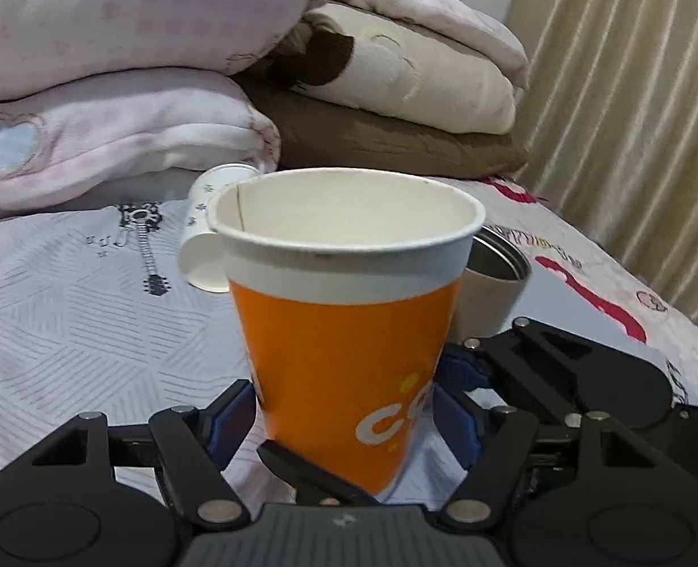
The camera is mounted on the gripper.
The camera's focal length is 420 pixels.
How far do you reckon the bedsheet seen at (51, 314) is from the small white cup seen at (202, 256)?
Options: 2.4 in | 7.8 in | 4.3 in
4.3 in
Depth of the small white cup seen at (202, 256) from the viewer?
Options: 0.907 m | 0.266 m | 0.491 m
0.266 m
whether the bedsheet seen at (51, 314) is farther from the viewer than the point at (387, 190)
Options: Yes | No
Yes
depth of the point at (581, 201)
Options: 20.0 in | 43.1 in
43.1 in
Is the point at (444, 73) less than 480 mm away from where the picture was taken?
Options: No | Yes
No
